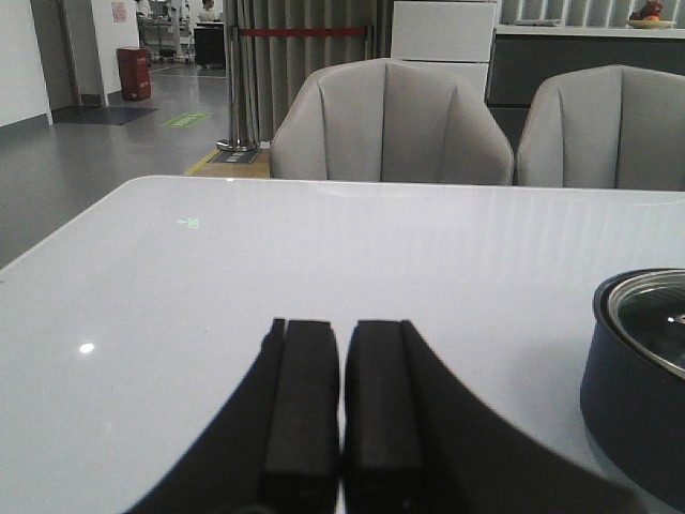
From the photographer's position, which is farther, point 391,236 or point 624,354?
point 391,236

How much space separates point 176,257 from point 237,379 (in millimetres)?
241

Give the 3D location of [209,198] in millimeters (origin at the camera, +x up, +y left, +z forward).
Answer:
(51, 198, 774)

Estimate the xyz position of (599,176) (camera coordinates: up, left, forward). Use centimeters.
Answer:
(12.2, -54.9, 113.3)

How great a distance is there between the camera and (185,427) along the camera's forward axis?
36.0cm

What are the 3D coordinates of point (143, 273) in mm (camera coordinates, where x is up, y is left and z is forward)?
(-43, 213, 564)

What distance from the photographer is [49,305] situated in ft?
1.641

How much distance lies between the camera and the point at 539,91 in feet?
3.716

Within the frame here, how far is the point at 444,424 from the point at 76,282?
0.549 m

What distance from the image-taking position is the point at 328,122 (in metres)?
1.110

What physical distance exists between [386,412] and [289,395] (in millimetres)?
17

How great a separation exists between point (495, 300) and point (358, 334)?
0.444 meters

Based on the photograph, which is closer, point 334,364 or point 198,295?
point 334,364

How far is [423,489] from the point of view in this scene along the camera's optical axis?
77 mm

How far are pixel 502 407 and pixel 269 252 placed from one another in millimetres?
331

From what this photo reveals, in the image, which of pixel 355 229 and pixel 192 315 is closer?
pixel 192 315

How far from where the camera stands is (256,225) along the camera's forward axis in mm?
694

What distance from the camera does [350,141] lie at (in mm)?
1131

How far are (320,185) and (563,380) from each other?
1.718ft

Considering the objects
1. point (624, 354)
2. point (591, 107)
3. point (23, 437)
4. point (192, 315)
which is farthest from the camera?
point (591, 107)

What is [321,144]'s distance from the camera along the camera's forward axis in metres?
1.106

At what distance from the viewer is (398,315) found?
1.636ft

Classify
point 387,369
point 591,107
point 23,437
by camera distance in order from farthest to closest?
point 591,107 > point 23,437 > point 387,369
